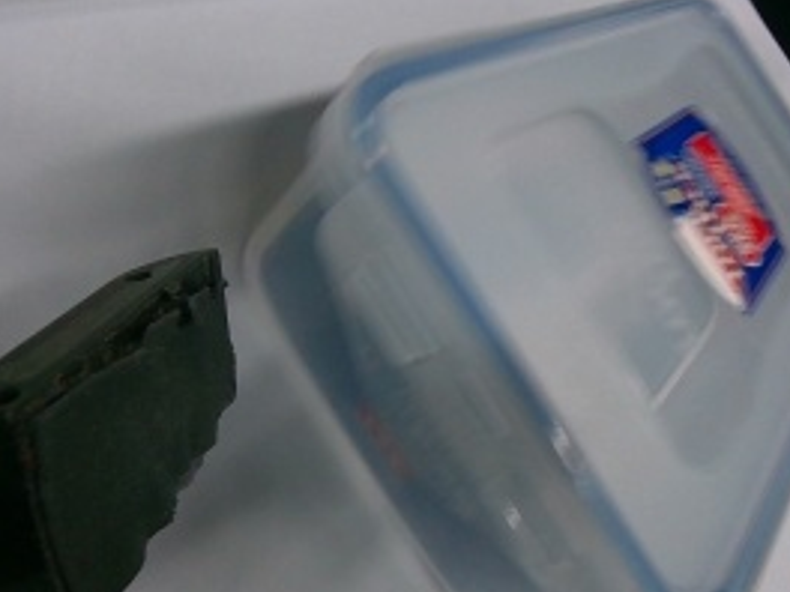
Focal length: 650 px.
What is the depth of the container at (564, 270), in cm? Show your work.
Physical size ≈ 12.4 cm
Opposite edges: (425, 46), (756, 573)
Apparent size = √((756 - 425)² + (573 - 46)²) = 622 px
Distance from the camera = focal length × physical size / apparent size = 650 × 12.4 / 622 = 13.0 cm
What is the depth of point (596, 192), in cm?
14.5
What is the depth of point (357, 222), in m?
0.11
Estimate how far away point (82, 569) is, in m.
0.06
